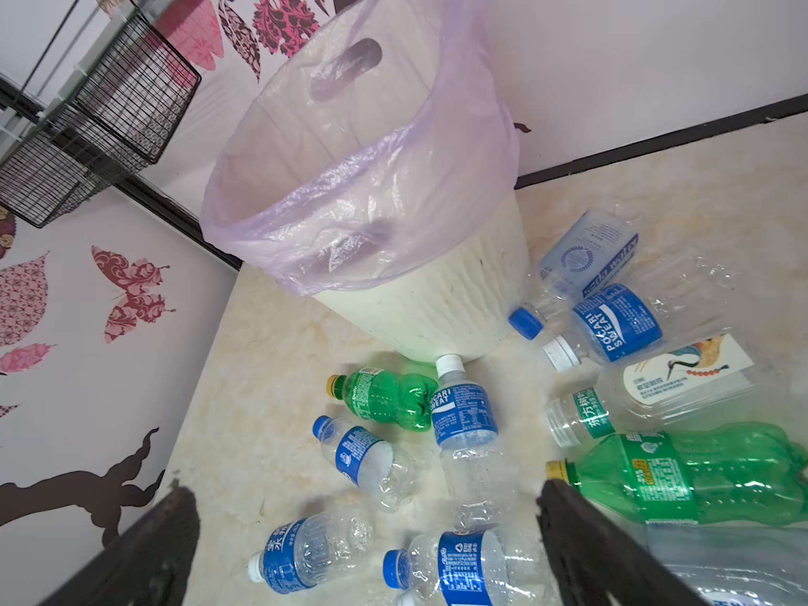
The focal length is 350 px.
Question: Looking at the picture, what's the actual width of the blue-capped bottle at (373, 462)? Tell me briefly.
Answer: Something like 5.6 centimeters.

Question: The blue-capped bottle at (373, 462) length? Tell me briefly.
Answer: Looks like 15.1 centimeters.

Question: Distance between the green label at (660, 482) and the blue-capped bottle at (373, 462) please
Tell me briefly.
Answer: About 25.0 centimeters.

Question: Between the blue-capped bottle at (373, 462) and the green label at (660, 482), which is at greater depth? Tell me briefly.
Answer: The blue-capped bottle is deeper.

